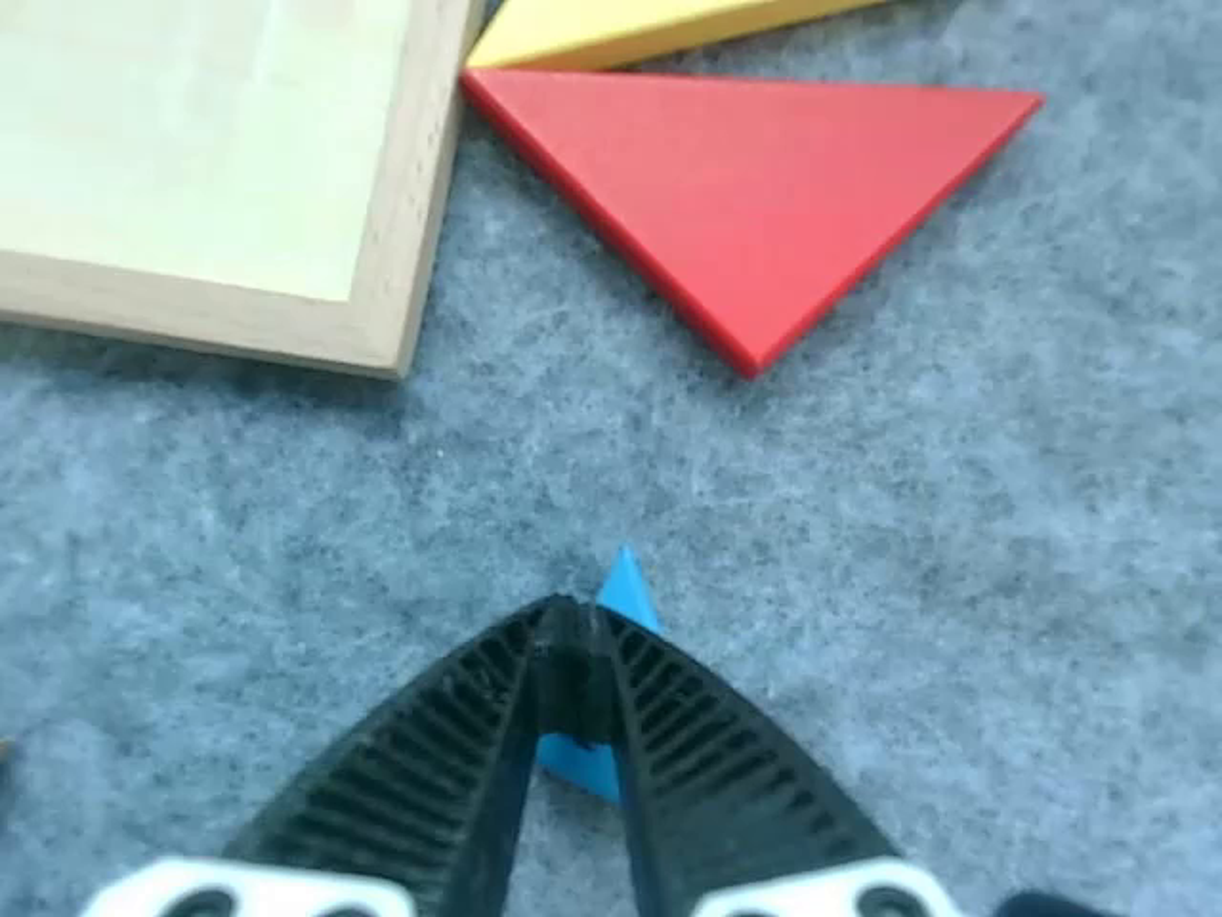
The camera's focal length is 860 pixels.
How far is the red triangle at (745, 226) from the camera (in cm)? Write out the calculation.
Real span ≈ 4.7 cm
Opposite edges: (739, 369), (753, 81)
Apparent span = √((753 − 739)² + (369 − 81)²) = 288 px
Distance = focal length × real span / apparent span = 860 × 4.7 / 288 = 14.0 cm
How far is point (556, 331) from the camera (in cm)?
14.2
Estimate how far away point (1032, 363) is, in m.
0.14
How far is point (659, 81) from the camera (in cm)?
13.9
